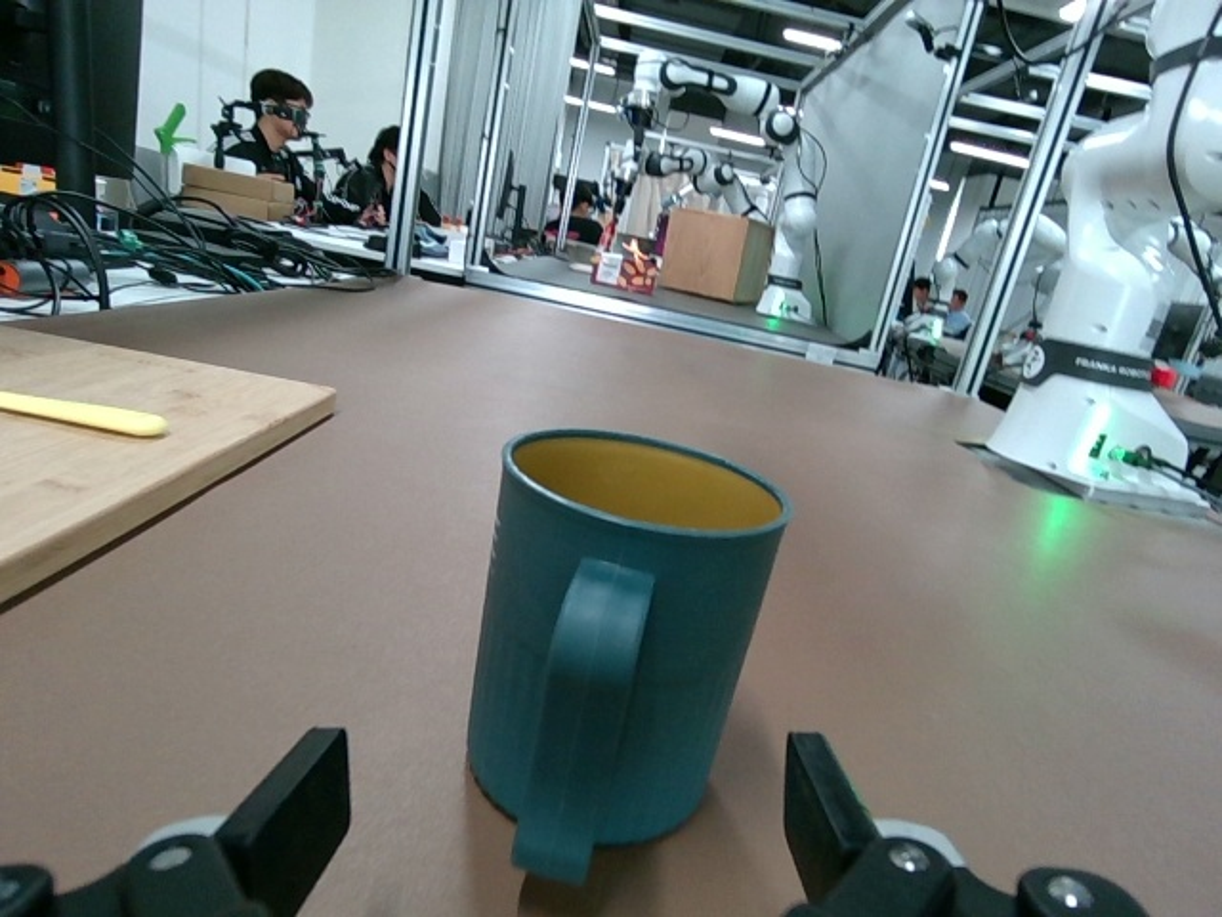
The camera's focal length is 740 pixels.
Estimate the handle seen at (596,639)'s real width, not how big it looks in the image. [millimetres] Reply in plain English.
The handle seen at (596,639) is approximately 16 mm in width.

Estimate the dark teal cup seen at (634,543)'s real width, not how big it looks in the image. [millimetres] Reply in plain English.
The dark teal cup seen at (634,543) is approximately 69 mm in width.

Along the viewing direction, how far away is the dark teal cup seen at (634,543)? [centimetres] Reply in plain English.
Looking through the camera, the dark teal cup seen at (634,543) is about 16.4 cm away.

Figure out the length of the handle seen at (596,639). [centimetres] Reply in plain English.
The maximum extent of the handle seen at (596,639) is roughly 6.9 cm.

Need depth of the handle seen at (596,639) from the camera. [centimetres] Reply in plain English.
Relative to the camera, the handle seen at (596,639) sits at a depth of 15.0 cm.

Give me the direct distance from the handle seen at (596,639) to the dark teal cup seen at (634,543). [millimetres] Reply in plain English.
A straight line from the handle seen at (596,639) to the dark teal cup seen at (634,543) would be 24 mm long.

